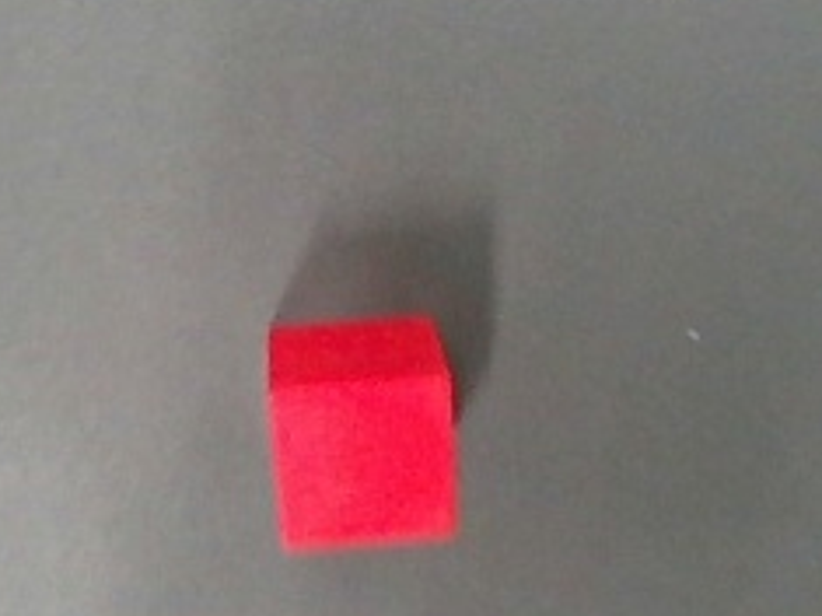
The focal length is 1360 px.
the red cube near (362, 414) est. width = 3 cm
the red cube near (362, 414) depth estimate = 25 cm
